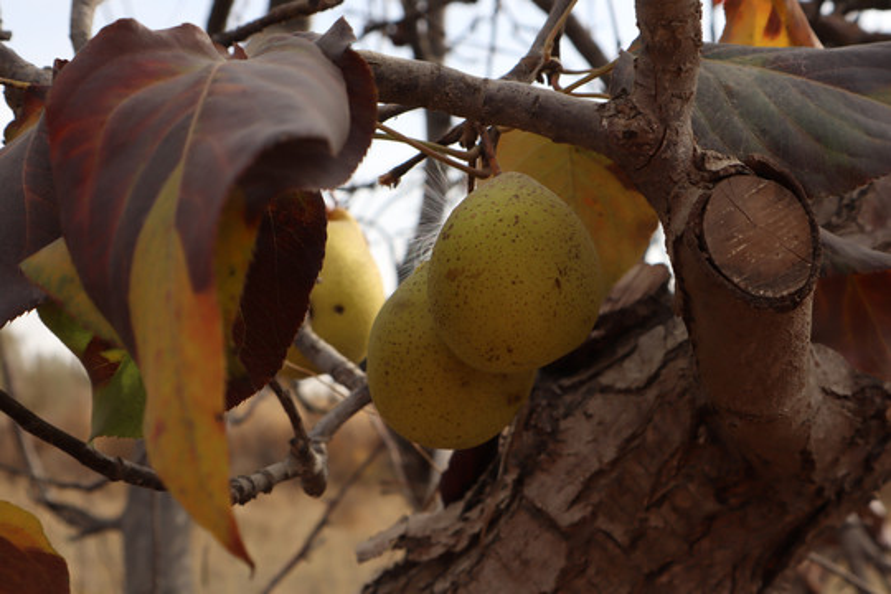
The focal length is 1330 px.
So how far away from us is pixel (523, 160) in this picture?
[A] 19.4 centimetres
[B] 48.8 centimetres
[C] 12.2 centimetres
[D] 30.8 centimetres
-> B
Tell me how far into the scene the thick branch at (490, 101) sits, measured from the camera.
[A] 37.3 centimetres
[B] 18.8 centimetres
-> A
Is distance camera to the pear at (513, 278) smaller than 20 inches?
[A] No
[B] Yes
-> B
